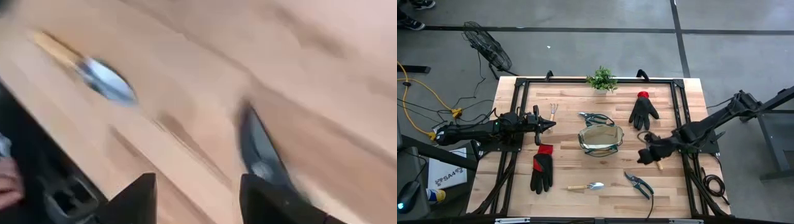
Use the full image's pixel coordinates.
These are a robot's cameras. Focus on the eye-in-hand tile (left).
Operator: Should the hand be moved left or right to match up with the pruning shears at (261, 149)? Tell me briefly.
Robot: Right, that's it.
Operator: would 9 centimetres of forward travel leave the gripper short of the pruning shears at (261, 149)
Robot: yes
